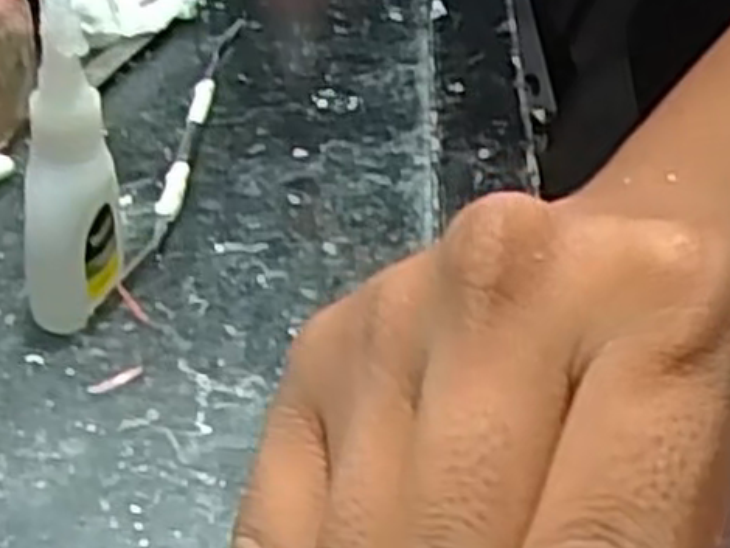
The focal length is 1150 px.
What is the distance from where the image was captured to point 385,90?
1.374ft

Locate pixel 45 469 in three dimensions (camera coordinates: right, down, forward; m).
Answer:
(-0.074, 0.045, 0.260)

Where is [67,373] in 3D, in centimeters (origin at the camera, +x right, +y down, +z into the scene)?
(-7.5, 2.5, 28.6)

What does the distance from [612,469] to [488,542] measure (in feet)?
0.058

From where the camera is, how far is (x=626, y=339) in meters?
0.151

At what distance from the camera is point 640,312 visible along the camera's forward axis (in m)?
0.151

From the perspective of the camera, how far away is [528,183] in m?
0.388

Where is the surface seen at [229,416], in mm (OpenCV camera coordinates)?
(-33, 35, 281)

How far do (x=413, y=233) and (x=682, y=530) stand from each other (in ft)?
0.712

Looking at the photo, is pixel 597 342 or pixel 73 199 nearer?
pixel 597 342

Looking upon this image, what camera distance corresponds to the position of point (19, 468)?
0.259 meters

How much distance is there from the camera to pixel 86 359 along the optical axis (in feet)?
0.955

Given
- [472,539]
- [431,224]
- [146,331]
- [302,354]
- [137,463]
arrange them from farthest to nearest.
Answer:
[431,224], [146,331], [137,463], [302,354], [472,539]

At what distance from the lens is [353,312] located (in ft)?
0.588

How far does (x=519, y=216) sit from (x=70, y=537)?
0.449ft

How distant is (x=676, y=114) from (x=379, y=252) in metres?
0.090

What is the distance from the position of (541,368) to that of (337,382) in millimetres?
36

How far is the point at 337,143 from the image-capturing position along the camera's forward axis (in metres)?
0.385

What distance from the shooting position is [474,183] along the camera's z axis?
382 millimetres

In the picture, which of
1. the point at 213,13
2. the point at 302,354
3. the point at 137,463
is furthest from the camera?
the point at 213,13

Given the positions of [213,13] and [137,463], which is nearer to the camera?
[137,463]

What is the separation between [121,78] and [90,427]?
173 mm

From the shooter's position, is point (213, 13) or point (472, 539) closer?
point (472, 539)
